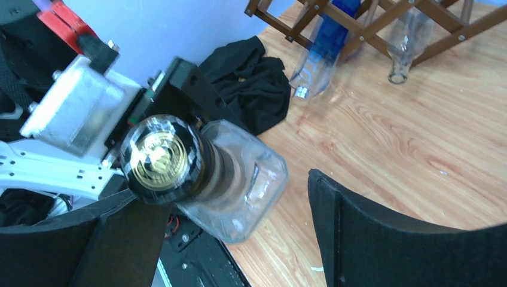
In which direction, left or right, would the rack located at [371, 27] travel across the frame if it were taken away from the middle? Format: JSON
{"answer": "right"}

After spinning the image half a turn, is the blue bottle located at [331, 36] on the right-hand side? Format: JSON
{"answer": "no"}

